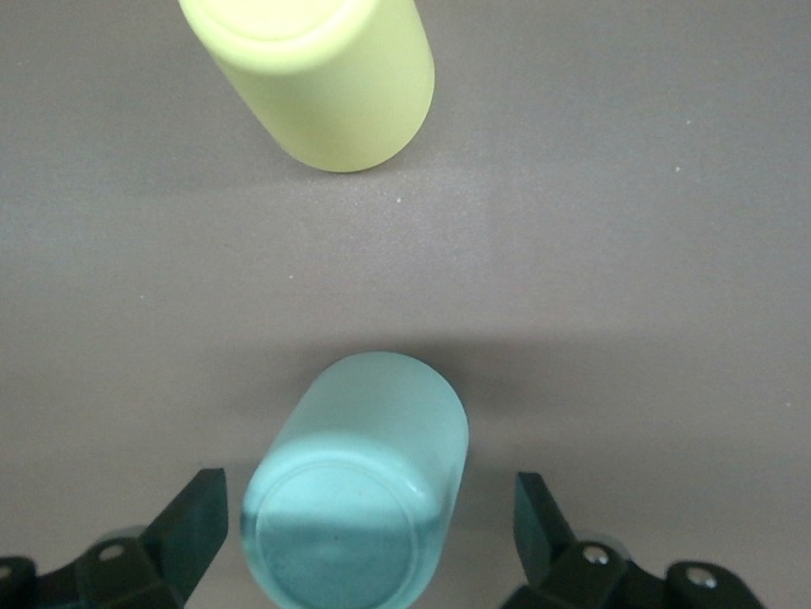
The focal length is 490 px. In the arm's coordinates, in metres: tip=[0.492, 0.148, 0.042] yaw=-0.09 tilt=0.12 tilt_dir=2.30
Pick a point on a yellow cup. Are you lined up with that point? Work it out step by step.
Yellow cup: at (333, 75)
Spot straight below the gripper: (376, 485)
Gap right in the image: about -0.006 m
Gap up in the image: about 0.124 m
Image right, in the arm's axes = (cos(yaw), sin(yaw)) = (cos(-0.09), sin(-0.09)) = (0.996, -0.090)
Image up, in the arm's axes = (-sin(yaw), cos(yaw)) = (0.090, 0.996)
Move = gap right * image right + gap up * image up = -0.006 * (0.996, -0.090) + 0.124 * (0.090, 0.996) = (0.005, 0.124) m
Target = tip + move = (0.492, 0.148) + (0.005, 0.124) = (0.497, 0.272) m
Length of the move = sqrt(0.005^2 + 0.124^2) = 0.124 m
Lined up (within 0.02 m)? 0.124 >= 0.02, so no
